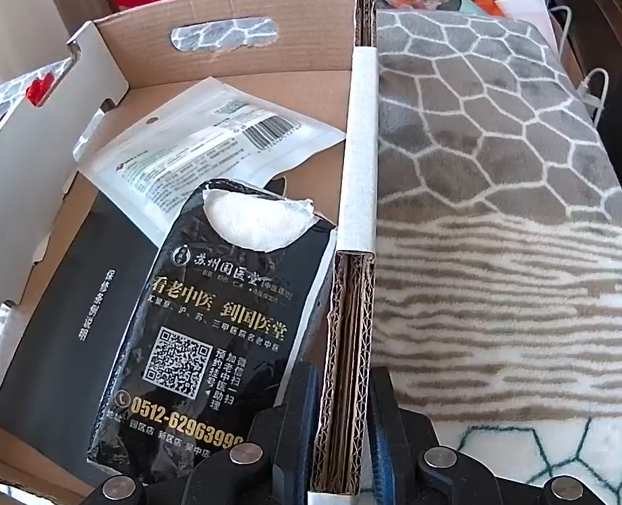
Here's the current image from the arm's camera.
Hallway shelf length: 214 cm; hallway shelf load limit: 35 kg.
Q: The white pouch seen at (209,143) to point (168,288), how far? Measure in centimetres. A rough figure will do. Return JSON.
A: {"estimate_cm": 9}
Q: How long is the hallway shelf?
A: 214 cm
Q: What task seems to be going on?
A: A gripper seems to be grasping the side wall of an open box.
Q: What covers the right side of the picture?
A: A patterned plush blanket
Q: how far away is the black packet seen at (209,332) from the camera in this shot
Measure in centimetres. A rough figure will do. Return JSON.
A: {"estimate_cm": 12}
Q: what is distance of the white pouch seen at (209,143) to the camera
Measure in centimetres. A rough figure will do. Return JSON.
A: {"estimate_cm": 18}
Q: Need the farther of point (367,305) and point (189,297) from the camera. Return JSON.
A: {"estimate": "point (189,297)"}
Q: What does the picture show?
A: A black gripper straddles the wall of an open cardboard box holding several packets, next to a patterned fabric.
